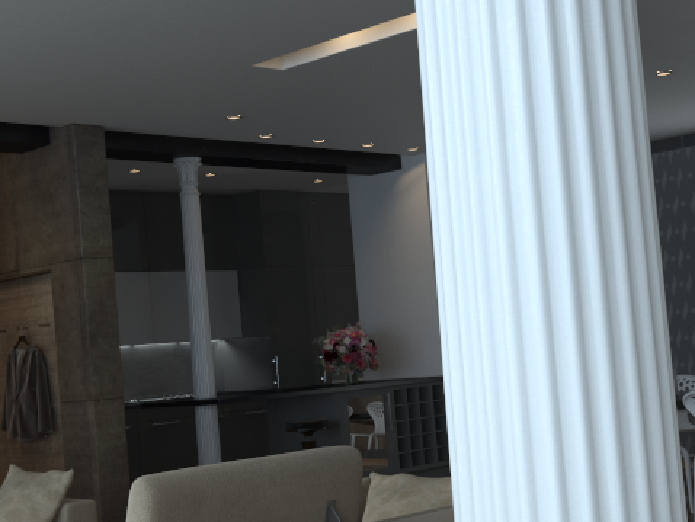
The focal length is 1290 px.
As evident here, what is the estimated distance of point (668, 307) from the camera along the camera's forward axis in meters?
12.3

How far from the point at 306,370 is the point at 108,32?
7.35m

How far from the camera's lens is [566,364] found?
0.92 metres

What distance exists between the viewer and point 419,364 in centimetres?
1201

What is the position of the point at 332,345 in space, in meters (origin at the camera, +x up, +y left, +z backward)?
(-0.75, 0.14, -11.37)

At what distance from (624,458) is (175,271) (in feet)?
40.6

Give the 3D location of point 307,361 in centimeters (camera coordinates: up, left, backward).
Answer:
(-107, 43, -1375)

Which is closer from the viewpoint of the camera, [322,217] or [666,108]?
[666,108]

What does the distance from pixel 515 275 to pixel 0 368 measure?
958 centimetres

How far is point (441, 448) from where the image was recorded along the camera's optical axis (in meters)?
11.9

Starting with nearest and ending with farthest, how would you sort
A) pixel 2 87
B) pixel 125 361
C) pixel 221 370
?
pixel 2 87
pixel 125 361
pixel 221 370

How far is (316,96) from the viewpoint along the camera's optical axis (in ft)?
29.4

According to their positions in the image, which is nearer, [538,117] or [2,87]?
[538,117]

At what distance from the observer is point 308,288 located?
45.6 ft

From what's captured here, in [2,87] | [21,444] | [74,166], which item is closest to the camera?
[2,87]

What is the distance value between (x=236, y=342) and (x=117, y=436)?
184 inches

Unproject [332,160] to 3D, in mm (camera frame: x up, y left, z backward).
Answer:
(888, 137, -11481)

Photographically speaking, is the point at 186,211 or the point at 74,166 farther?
the point at 186,211

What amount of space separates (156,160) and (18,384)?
2.14m

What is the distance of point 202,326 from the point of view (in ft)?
34.0

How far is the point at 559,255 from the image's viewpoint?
3.02 feet

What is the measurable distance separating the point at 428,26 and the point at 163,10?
5.70 metres

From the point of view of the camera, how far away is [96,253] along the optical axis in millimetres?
9178
